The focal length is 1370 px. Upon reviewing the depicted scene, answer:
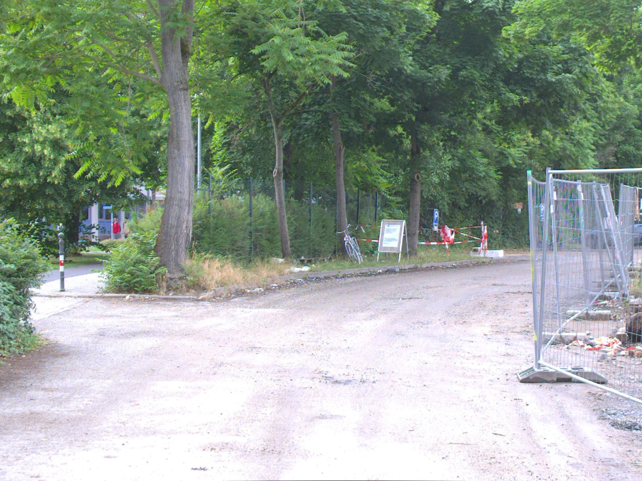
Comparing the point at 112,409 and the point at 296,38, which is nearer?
the point at 112,409

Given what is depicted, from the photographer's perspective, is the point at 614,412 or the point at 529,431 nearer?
the point at 529,431

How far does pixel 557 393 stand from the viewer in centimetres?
1212

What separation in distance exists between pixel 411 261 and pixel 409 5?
7.82 metres

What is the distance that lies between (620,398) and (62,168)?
92.0 feet

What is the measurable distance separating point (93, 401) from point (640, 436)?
433 cm

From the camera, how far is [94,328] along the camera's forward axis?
1790 cm

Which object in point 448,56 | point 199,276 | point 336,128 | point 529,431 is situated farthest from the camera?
point 336,128

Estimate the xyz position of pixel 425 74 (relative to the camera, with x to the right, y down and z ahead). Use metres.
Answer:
(2.54, -4.03, 33.46)

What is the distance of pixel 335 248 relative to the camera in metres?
36.5

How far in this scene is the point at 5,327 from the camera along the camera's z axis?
46.8 feet

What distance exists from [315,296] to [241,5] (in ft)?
22.9

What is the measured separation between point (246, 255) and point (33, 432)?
17.0 metres

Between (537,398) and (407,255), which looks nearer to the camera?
(537,398)

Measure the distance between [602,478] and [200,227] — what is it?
16272 mm

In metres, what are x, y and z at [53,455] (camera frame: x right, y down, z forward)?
(-1.68, 1.35, 8.67)

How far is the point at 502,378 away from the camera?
43.0 feet

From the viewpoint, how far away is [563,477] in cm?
832

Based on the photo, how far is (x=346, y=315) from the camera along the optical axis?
20.4m

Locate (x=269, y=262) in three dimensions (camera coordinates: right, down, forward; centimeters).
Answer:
(-107, 45, 2840)

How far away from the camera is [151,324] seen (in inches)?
731

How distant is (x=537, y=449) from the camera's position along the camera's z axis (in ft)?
30.6

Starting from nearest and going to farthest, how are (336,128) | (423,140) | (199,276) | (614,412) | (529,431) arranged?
1. (529,431)
2. (614,412)
3. (199,276)
4. (423,140)
5. (336,128)
